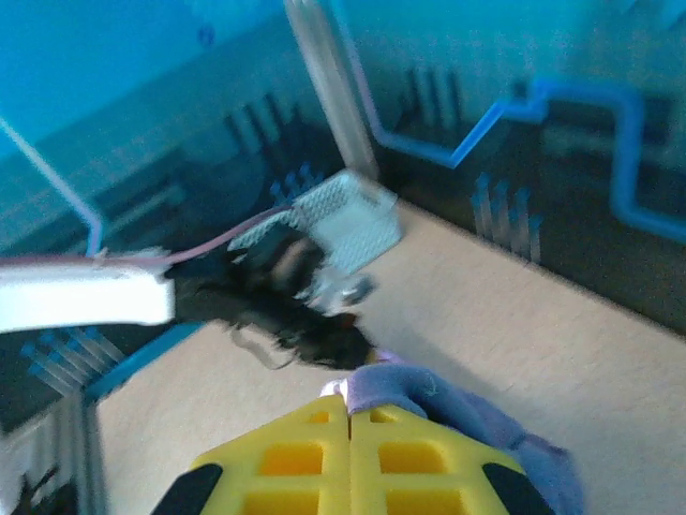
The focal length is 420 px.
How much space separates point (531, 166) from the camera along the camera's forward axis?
0.538 meters

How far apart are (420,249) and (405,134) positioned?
20.5 centimetres

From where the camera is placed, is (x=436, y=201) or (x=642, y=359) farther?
(x=436, y=201)

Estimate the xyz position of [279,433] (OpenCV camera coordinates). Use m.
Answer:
(-0.011, 0.030, 0.073)

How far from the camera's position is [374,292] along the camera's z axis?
723mm

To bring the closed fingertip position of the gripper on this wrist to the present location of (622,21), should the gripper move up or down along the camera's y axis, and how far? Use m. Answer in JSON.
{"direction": "up", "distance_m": 0.240}

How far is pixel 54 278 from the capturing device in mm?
360

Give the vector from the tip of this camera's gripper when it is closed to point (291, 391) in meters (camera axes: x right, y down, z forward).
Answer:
(-0.082, 0.160, 0.540)

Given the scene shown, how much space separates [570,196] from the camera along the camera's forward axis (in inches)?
20.11

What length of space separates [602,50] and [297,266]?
35.5cm

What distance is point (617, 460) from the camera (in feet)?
1.394

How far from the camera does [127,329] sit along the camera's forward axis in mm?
816

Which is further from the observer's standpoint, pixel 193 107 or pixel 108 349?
pixel 108 349

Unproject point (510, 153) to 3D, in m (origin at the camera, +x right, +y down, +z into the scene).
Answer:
(0.220, -0.143, 0.553)

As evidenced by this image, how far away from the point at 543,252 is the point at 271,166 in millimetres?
521

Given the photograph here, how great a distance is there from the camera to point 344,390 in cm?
9.2

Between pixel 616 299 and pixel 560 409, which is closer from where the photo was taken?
pixel 560 409

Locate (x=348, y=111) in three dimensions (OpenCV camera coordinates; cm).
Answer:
(0.9, -30.2, 83.9)

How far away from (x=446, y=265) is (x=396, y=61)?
33.5 cm

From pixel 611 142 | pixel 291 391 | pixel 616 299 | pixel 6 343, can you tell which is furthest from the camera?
pixel 6 343

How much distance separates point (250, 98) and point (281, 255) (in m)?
0.442

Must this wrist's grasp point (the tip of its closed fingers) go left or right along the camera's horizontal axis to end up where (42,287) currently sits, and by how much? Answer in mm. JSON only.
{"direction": "left", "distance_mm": 260}

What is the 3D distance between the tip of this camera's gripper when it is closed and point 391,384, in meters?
0.012

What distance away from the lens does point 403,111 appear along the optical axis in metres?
0.702

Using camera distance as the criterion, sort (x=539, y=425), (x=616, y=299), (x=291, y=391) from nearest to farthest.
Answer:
(x=539, y=425)
(x=616, y=299)
(x=291, y=391)

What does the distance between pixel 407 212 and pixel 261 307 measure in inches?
19.20

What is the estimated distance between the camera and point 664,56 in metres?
0.346
